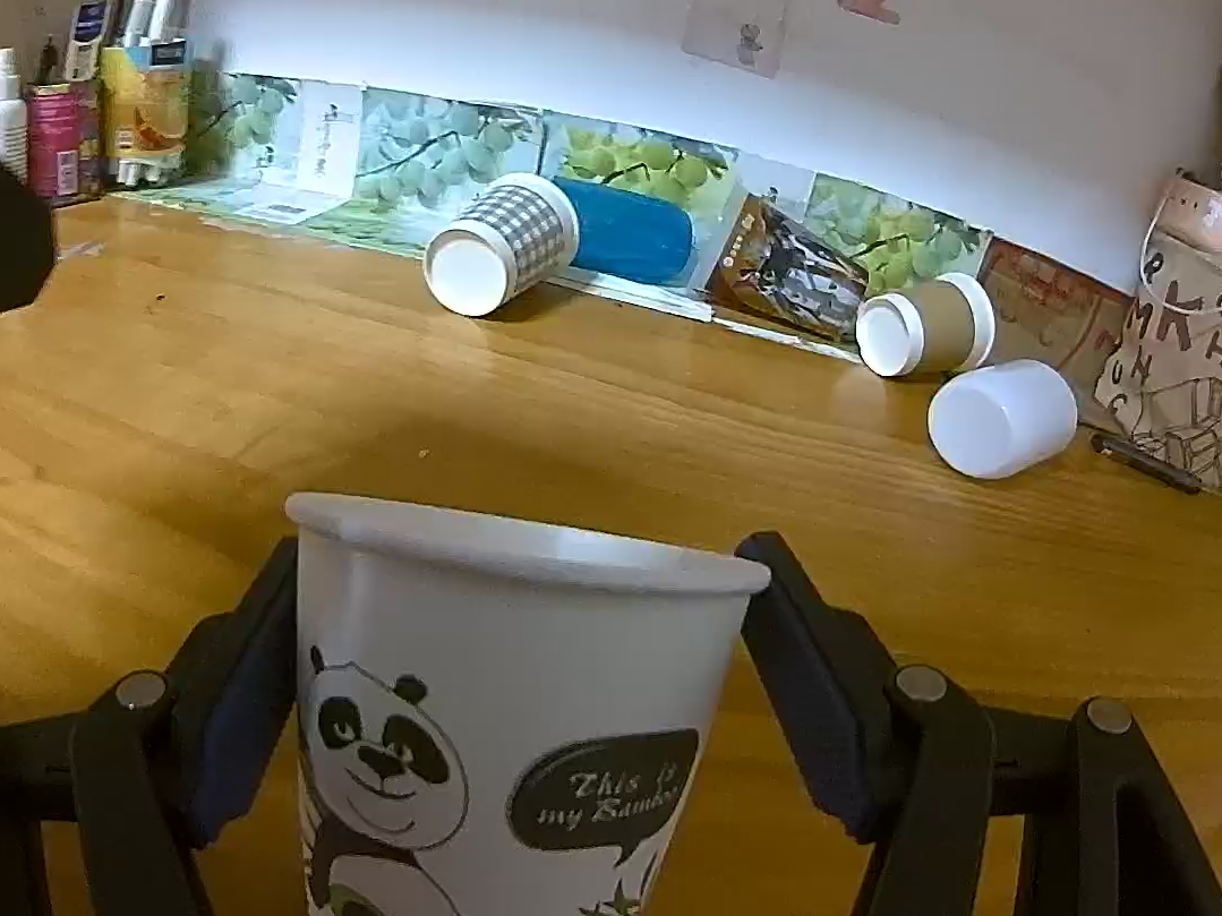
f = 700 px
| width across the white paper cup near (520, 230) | 5.7 centimeters |
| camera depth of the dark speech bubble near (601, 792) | 7.0 centimeters |
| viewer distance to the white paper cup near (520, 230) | 38.6 centimeters |
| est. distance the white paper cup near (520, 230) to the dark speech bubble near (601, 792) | 33.9 centimeters |
